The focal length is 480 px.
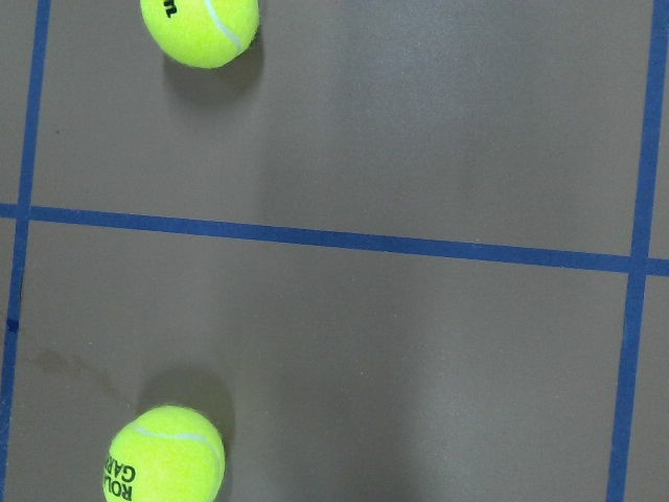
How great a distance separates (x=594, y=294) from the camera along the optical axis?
0.955ft

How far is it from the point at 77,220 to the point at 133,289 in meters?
0.062

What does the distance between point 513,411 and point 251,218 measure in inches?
8.09

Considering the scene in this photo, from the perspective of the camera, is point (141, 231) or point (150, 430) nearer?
point (150, 430)

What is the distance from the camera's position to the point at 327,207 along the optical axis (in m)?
0.311

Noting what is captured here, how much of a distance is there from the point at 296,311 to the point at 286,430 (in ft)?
0.256

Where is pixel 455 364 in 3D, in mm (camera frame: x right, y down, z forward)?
(75, 72, 301)

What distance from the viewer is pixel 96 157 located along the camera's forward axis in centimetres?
33.1

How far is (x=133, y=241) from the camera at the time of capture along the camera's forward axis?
327 millimetres

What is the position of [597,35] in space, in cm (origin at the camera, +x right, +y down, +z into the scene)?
(15.9, -13.0, 29.1)

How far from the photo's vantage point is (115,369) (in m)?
0.329

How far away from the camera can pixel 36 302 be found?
1.104 ft

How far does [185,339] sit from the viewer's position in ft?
1.059

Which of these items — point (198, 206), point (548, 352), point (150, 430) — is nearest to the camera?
point (150, 430)

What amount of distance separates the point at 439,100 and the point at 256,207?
0.135m

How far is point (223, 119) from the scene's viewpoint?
0.320 metres

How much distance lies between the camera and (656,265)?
0.287 meters

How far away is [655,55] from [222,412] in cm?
35.0

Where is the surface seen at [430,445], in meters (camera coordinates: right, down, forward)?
(0.060, 0.123, 0.303)

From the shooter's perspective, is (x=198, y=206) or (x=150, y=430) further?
(x=198, y=206)

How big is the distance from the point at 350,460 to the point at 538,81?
265 millimetres

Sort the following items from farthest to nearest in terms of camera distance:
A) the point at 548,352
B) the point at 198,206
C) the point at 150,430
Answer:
1. the point at 198,206
2. the point at 548,352
3. the point at 150,430
